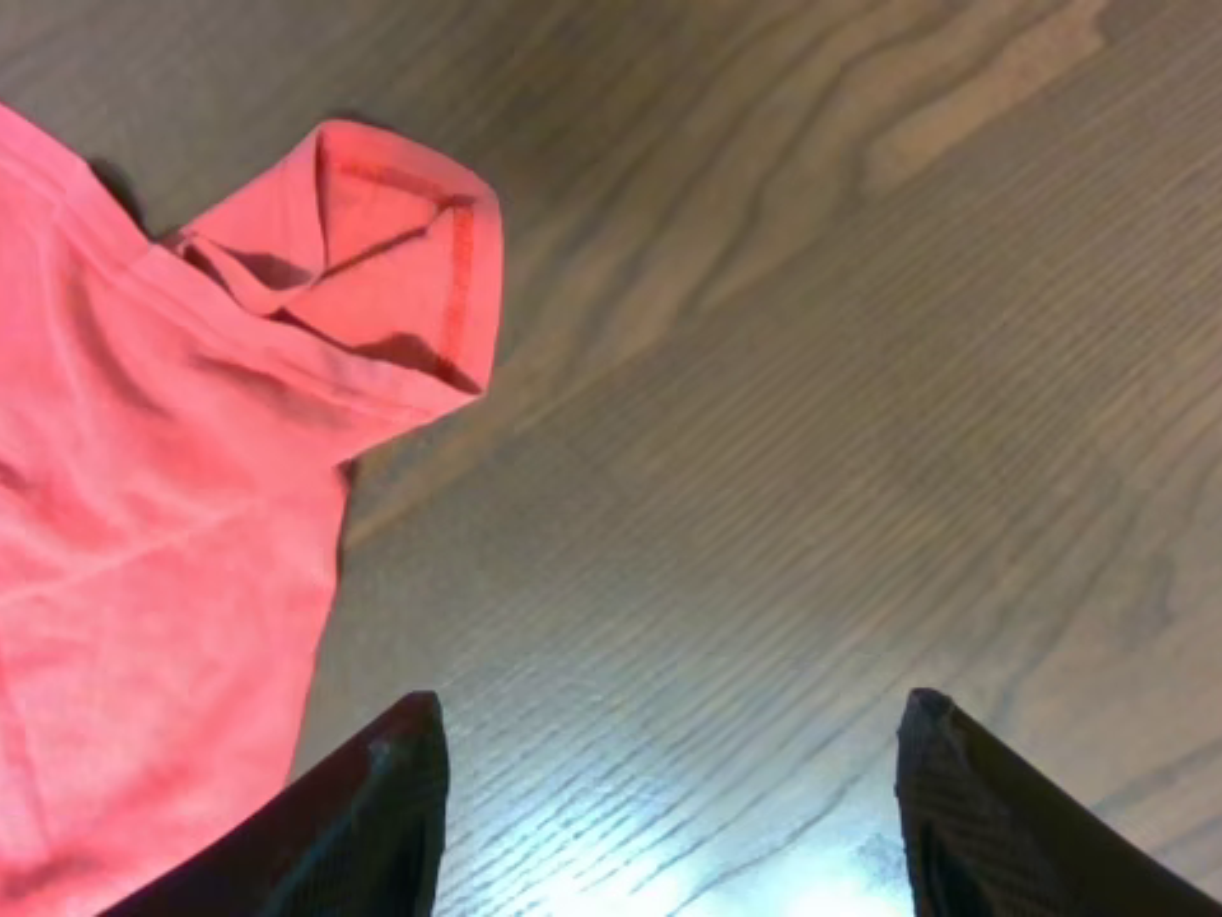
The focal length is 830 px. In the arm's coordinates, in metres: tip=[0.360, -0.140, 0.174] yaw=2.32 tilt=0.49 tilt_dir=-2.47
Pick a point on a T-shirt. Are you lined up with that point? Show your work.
T-shirt: pixel (131, 390)
Where the gripper would land: (651, 591)
Error right in the image: about -0.174 m
Error up in the image: about 0.066 m
Image right, in the arm's axes = (cos(yaw), sin(yaw)) = (cos(2.32), sin(2.32)) = (-0.681, 0.732)
Image up, in the arm's axes = (-sin(yaw), cos(yaw)) = (-0.732, -0.681)
Move = error right * image right + error up * image up = -0.174 * (-0.681, 0.732) + 0.066 * (-0.732, -0.681) = (0.070, -0.172) m
New position = tip + move = (0.360, -0.140) + (0.070, -0.172) = (0.430, -0.312) m
Length of the move = sqrt(0.070^2 + (-0.172)^2) = 0.186 m
Lined up (within 0.02 m)? 0.186 >= 0.02, so no
